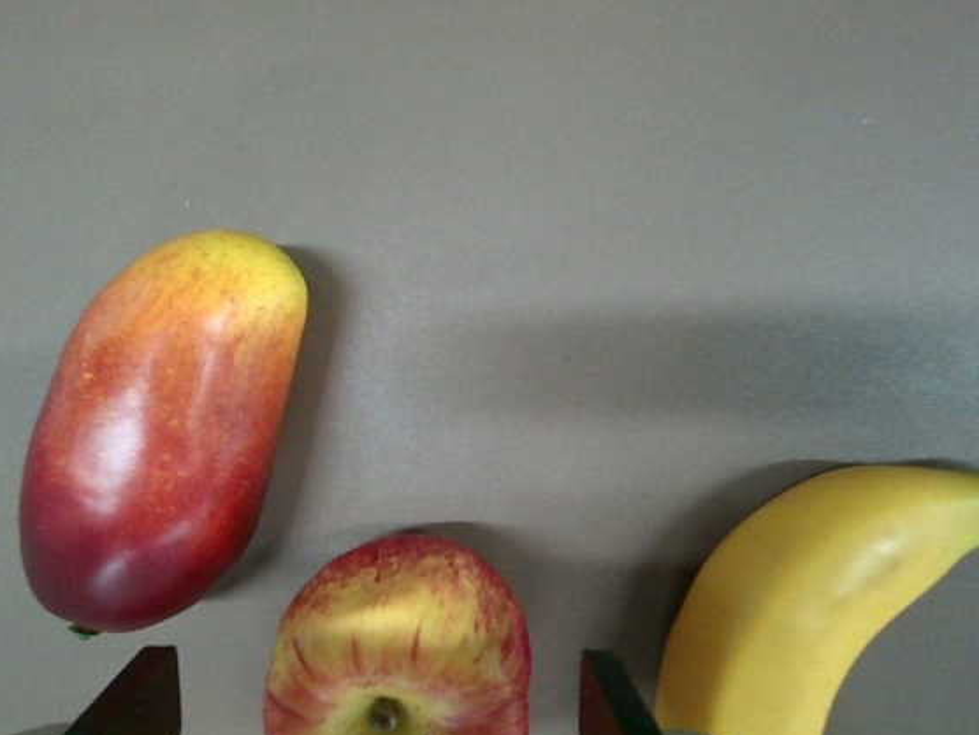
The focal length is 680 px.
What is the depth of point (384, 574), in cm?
16.9
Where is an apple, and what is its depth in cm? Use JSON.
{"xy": [398, 688], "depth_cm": 15.0}
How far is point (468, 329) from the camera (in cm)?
20.6
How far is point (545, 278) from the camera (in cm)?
20.1
